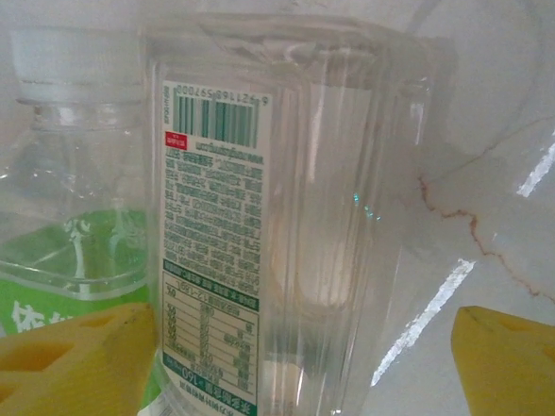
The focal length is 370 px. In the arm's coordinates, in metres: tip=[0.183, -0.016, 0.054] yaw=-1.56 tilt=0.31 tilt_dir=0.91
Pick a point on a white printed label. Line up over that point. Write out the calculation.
White printed label: pixel (193, 325)
Spot straight below the gripper: (332, 256)
Offset right in the picture ~ -0.024 m
Offset up in the picture ~ 0.002 m
Picture right, in the arm's axes = (cos(yaw), sin(yaw)) = (cos(-1.56), sin(-1.56)) = (0.011, -1.000)
Picture up, in the arm's axes = (-sin(yaw), cos(yaw)) = (1.000, 0.011)
Move = offset right * picture right + offset up * picture up = -0.024 * (0.011, -1.000) + 0.002 * (1.000, 0.011) = (0.002, 0.024) m
Goal = tip + move = (0.183, -0.016) + (0.002, 0.024) = (0.185, 0.008) m
Length of the move = sqrt(0.002**2 + 0.024**2) = 0.024 m
Lined up already (within 0.02 m)? 0.024 >= 0.02, so no
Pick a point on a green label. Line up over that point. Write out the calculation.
Green label: pixel (28, 307)
Spot straight below the gripper: (332, 256)
Offset right in the picture ~ -0.073 m
Offset up in the picture ~ 0.001 m
Picture right, in the arm's axes = (cos(yaw), sin(yaw)) = (cos(-1.56), sin(-1.56)) = (0.011, -1.000)
Picture up, in the arm's axes = (-sin(yaw), cos(yaw)) = (1.000, 0.011)
Move = offset right * picture right + offset up * picture up = -0.073 * (0.011, -1.000) + 0.001 * (1.000, 0.011) = (0.000, 0.073) m
Goal = tip + move = (0.183, -0.016) + (0.000, 0.073) = (0.183, 0.057) m
Length of the move = sqrt(0.000**2 + 0.073**2) = 0.073 m
Lined up already (within 0.02 m)? 0.073 >= 0.02, so no
